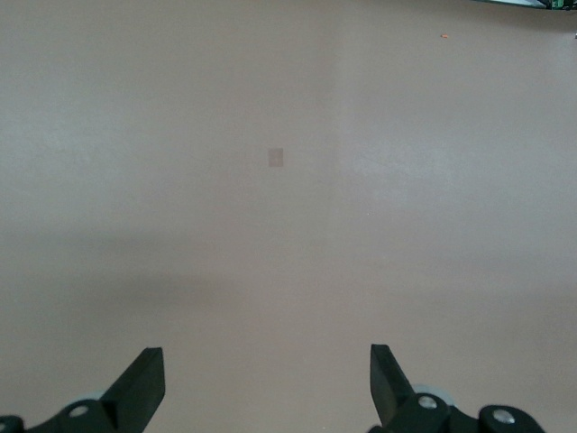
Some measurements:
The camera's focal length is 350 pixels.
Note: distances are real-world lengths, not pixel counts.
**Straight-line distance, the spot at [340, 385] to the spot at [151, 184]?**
around 0.462 meters

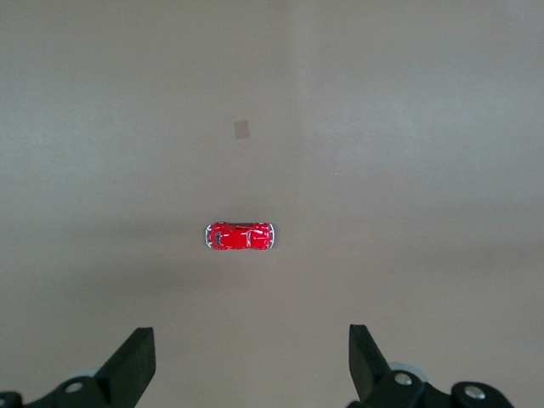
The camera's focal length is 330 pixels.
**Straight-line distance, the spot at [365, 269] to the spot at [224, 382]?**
around 0.336 meters

